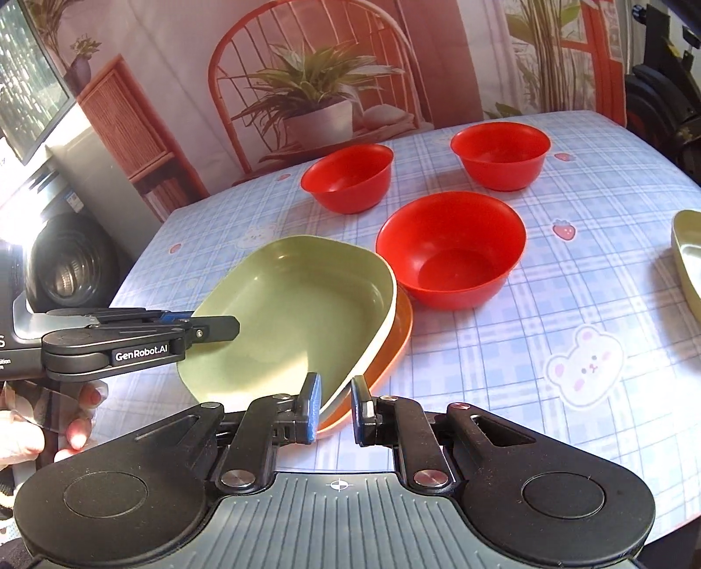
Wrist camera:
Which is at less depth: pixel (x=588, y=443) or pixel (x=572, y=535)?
Pixel (x=572, y=535)
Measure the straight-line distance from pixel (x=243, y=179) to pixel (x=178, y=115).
Around 22.8 cm
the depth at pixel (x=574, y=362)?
Around 18.6 cm
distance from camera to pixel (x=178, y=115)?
Around 57.7 cm
